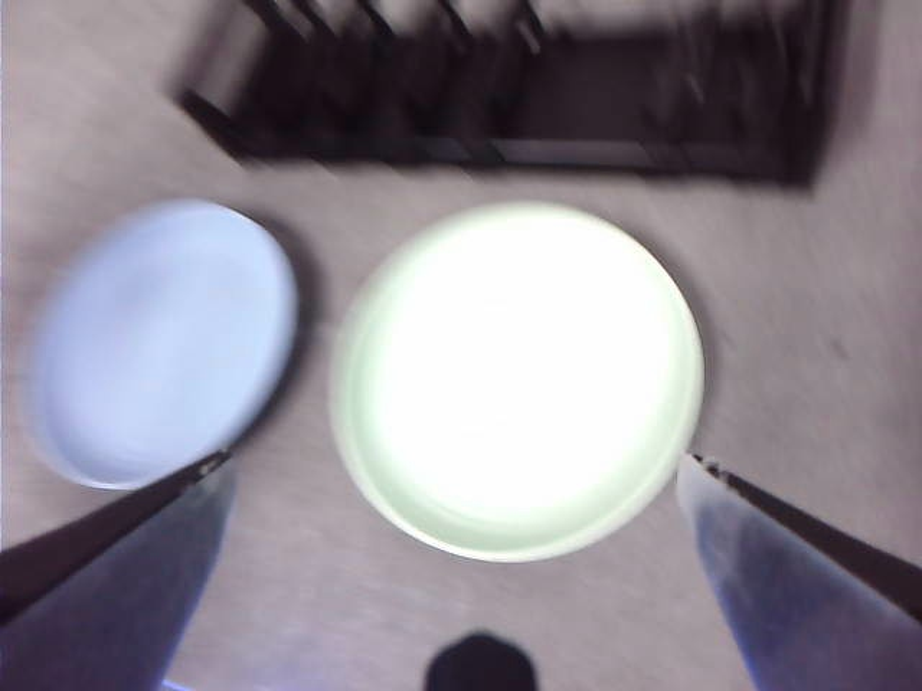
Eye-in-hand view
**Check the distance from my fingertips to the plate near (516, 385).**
It measures 24.2 centimetres.

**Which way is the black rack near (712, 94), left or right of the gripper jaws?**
Going by the photo, right.

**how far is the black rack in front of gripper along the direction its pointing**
Around 30.9 centimetres forward.

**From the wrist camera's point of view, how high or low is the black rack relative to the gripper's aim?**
That's 7.0 centimetres up, gripper frame.

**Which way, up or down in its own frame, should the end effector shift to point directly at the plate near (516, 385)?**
It's down in the gripper's frame.

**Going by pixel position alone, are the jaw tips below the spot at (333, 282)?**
Yes.

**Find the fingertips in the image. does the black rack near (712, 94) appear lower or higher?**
In the image, the black rack near (712, 94) appears higher than the fingertips.

